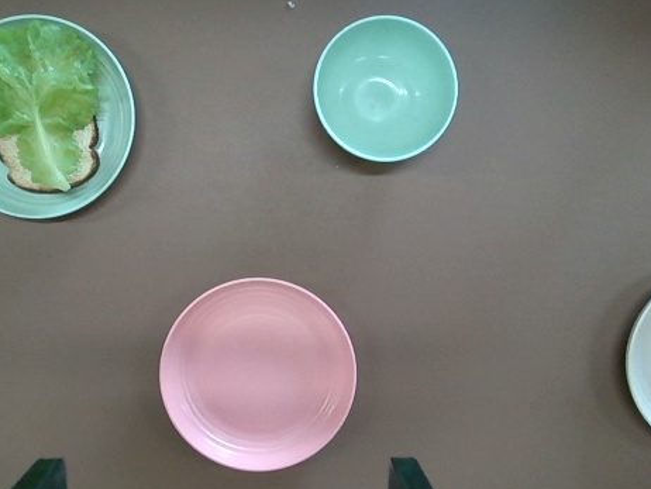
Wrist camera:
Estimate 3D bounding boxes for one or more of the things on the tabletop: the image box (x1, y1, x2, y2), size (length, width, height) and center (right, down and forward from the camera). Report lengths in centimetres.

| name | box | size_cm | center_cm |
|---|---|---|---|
| green bowl | [313, 16, 458, 162] | [13.3, 13.2, 3.8] | [5.6, -15.2, 55.5] |
| pink plate | [161, 278, 356, 471] | [19.4, 19.1, 1.9] | [-7.0, 13.3, 55.6] |

